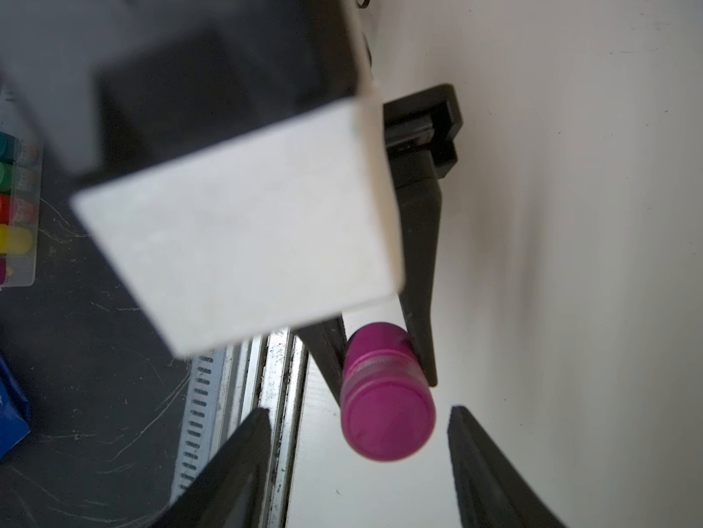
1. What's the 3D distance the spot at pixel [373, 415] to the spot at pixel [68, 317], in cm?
About 44.5 centimeters apart.
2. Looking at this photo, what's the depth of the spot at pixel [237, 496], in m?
That's 0.078 meters.
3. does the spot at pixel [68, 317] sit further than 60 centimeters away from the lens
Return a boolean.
False
